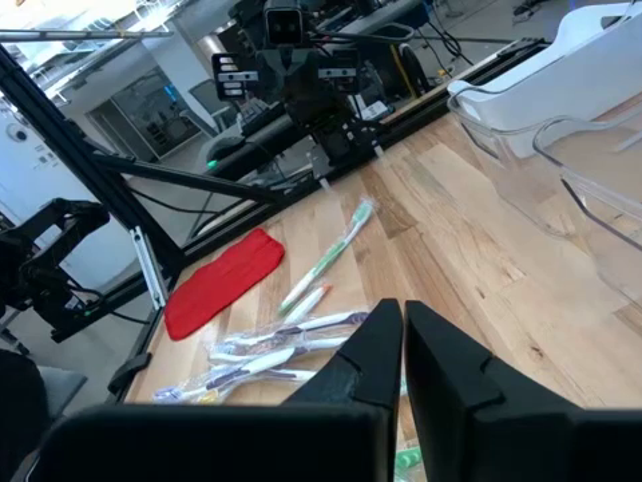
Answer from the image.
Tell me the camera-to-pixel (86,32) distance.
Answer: Roughly 415.9 cm from the viewpoint.
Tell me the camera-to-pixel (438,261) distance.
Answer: Roughly 40.8 cm from the viewpoint.
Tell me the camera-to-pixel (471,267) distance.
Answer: Roughly 37.5 cm from the viewpoint.
